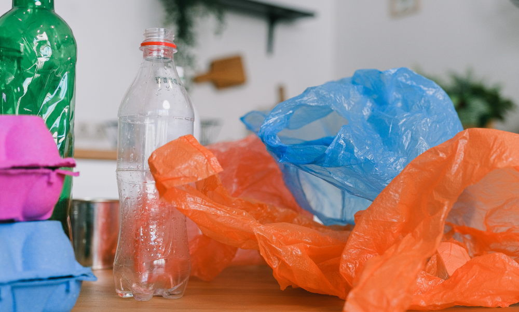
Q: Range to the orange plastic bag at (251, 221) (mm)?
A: 487 millimetres.
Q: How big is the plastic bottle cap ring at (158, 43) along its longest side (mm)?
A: 30 millimetres.
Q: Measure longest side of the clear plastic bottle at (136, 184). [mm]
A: 231 millimetres.
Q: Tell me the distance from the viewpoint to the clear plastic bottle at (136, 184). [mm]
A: 512 millimetres.
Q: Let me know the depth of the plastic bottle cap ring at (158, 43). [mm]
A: 511 millimetres.
